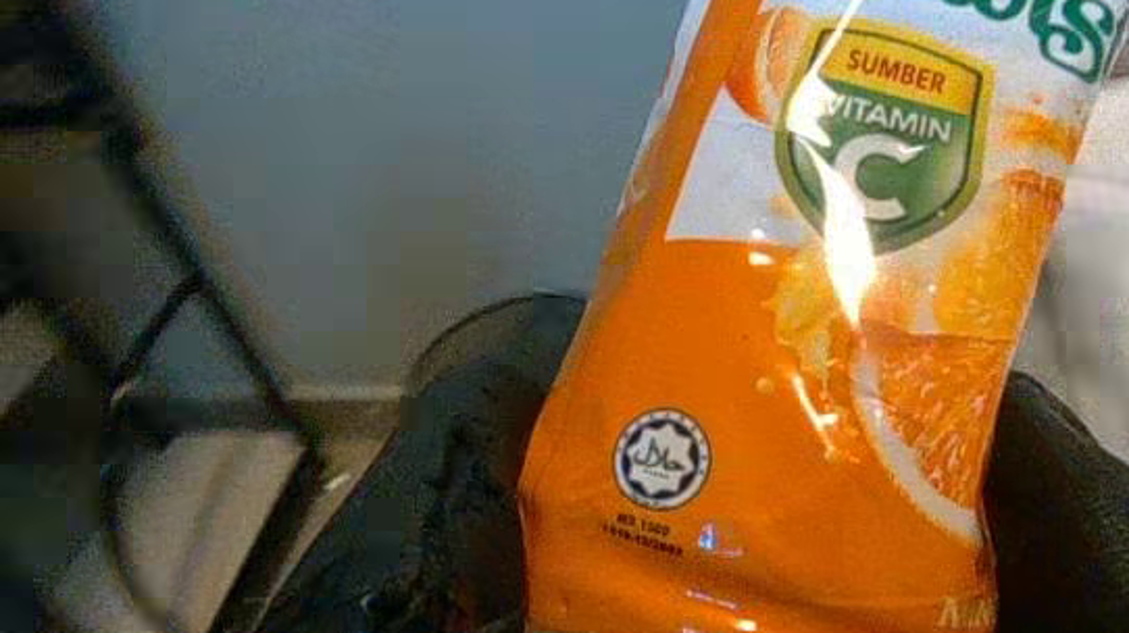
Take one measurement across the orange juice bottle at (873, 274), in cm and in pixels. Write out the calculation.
Actual span: about 3.9 cm
Edges: (619, 214), (1025, 310)
Span in pixels = sqrt((1025 - 619)^2 + (310 - 214)^2) = 417 px
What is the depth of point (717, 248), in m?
0.074
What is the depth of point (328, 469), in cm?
103.9
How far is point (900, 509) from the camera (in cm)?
7.0
